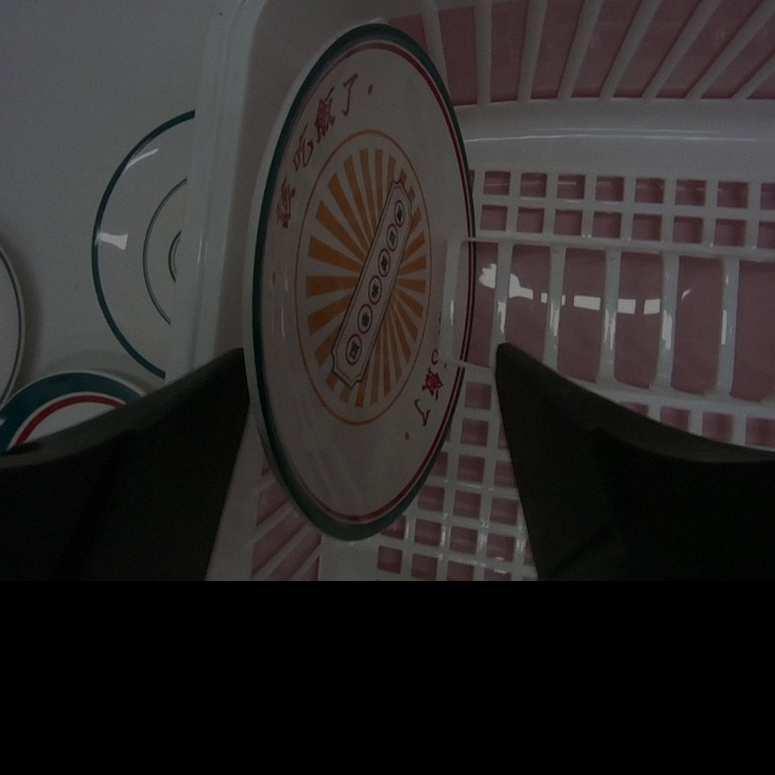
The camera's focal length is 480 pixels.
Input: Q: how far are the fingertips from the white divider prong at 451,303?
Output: around 10.8 centimetres
